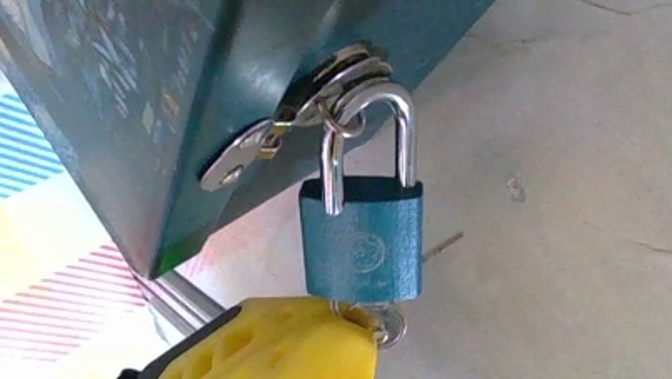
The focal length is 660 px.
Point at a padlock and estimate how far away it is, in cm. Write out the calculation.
Position in the image: (364, 244)
Edges: (300, 192), (422, 192)
Size in the image = 422 - 300 = 122 px
Actual size ≈ 2.4 cm
Depth = focal length * actual size / size in the image = 660 * 2.4 / 122 = 13.0 cm
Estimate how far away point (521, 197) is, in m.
0.158
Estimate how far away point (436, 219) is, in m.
0.192
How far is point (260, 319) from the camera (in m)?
0.158
